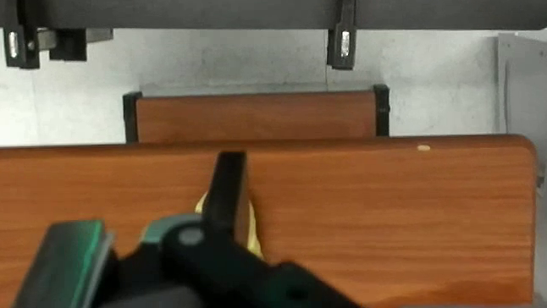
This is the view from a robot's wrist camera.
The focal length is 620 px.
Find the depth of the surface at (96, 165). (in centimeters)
Roughly 55.6 cm.
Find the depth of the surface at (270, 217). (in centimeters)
Roughly 55.1 cm.
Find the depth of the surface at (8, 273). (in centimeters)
Roughly 58.9 cm.
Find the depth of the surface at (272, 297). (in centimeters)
Roughly 9.2 cm.
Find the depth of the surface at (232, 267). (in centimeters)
Roughly 10.6 cm.
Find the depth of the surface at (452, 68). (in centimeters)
Roughly 120.7 cm.
